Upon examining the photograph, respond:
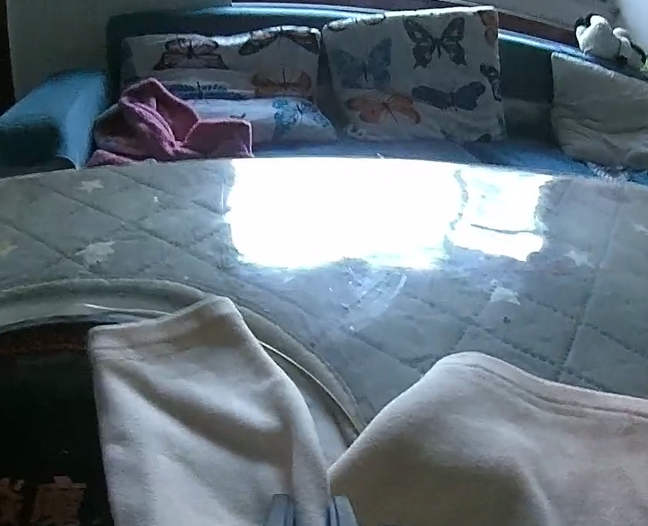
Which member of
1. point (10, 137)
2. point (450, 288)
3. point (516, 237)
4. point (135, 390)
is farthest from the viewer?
point (10, 137)

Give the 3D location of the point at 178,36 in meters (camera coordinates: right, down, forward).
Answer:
(-0.430, -0.711, 1.524)

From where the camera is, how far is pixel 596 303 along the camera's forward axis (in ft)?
1.045

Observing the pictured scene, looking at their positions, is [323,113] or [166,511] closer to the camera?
[166,511]

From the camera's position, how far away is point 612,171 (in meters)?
1.701

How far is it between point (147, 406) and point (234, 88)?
1469 millimetres

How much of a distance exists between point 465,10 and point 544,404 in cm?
174.8

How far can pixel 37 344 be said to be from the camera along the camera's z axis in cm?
24.4

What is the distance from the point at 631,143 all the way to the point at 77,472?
210.9cm

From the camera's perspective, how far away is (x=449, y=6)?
84.43 inches

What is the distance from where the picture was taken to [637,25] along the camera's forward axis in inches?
91.81

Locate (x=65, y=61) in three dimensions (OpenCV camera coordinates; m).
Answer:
(-0.847, -0.723, 1.607)

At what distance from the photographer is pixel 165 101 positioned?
4.467ft

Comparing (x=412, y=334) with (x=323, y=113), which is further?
(x=323, y=113)

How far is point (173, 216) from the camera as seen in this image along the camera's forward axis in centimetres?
36.5

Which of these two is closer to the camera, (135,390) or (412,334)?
(135,390)

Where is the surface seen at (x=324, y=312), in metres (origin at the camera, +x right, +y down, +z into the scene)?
(0.000, 0.026, 0.282)

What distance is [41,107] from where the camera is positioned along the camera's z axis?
109.7 cm

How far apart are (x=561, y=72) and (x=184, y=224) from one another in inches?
75.14

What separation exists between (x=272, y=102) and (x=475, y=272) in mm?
1324

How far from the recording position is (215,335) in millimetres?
247

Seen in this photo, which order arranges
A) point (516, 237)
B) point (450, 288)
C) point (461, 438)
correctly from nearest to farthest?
point (461, 438) < point (450, 288) < point (516, 237)

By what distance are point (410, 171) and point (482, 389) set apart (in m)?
0.295
